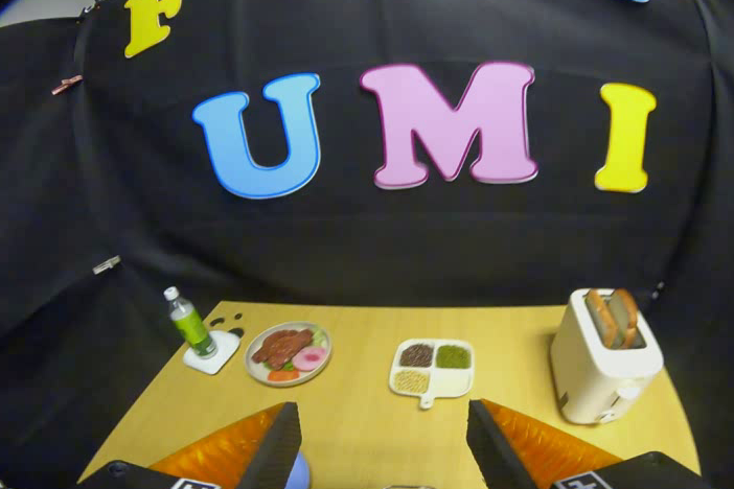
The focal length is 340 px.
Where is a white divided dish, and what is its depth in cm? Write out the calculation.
Position in the image: (448, 380)
Endpoints: (389, 374), (473, 374)
Span in the image = 473 - 389 = 84 px
Real span ~ 16.3 cm
Distance from the camera = focal length * real span / span in the image = 340 * 16.3 / 84 = 66.0 cm
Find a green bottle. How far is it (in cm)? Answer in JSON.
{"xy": [188, 321], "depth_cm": 69.9}
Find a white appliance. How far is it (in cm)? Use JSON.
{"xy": [601, 375], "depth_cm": 38.7}
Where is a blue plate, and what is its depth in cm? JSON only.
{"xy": [299, 480], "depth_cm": 44.3}
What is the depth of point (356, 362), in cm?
71.5
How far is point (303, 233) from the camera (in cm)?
84.4
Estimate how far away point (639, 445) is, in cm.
38.5
